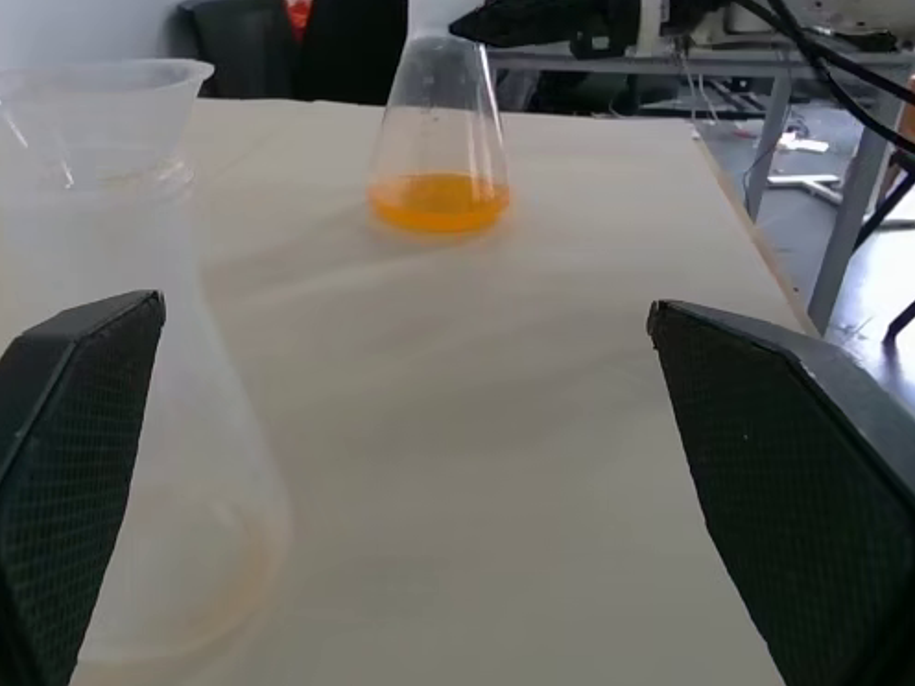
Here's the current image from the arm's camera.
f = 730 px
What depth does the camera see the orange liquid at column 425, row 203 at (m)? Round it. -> About 0.44 m.
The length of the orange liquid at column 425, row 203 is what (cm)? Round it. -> About 9 cm.
